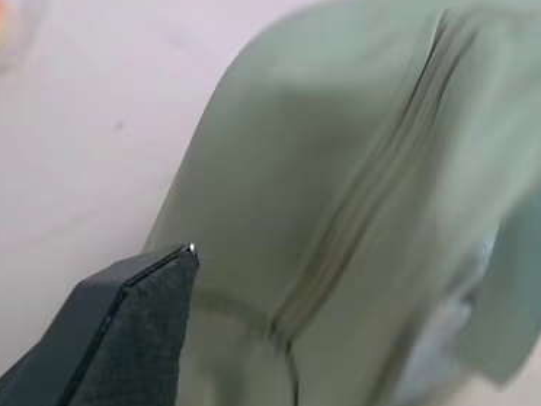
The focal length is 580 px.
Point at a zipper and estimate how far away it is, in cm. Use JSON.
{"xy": [380, 175], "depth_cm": 13.2}
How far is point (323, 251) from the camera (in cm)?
14.0
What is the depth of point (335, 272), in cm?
14.1
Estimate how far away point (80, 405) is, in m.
0.062
